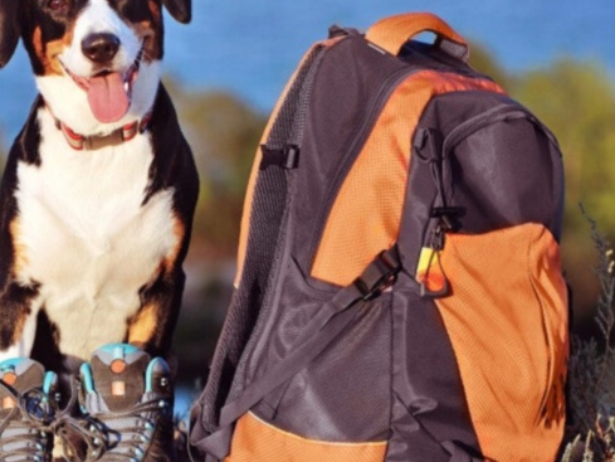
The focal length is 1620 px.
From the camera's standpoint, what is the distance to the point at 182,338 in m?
8.56

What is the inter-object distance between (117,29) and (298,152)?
19.0 inches

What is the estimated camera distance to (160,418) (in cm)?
371

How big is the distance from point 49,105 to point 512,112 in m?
1.04

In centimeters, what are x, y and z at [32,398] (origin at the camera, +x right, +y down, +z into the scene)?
(-61, 37, 362)

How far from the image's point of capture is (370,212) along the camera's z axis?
3479 millimetres

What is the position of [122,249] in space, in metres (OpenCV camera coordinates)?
(-0.42, 0.04, 3.66)

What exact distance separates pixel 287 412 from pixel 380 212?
18.7 inches

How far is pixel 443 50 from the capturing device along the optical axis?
153 inches

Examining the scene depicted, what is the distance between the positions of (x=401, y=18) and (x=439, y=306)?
2.27 feet

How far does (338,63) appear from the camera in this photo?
3.61 metres

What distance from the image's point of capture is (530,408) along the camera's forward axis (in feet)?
11.6

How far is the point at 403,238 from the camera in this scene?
3488 millimetres

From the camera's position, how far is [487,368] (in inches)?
136

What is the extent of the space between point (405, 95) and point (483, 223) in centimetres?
33

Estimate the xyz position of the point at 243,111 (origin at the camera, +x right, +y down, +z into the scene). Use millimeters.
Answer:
(-372, -693, 9385)

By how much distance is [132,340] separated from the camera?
12.4ft

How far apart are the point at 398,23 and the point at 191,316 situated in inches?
201
